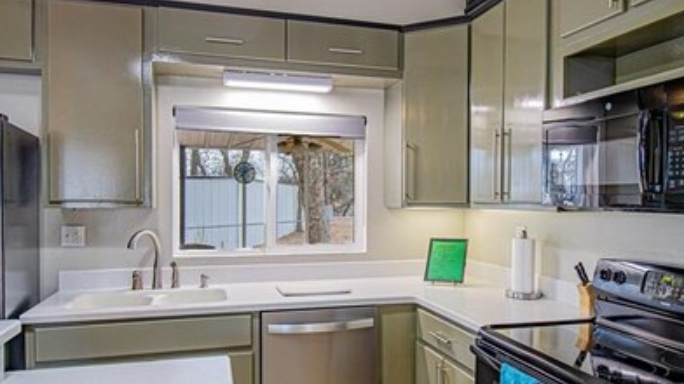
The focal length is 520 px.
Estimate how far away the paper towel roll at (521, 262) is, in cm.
267.2
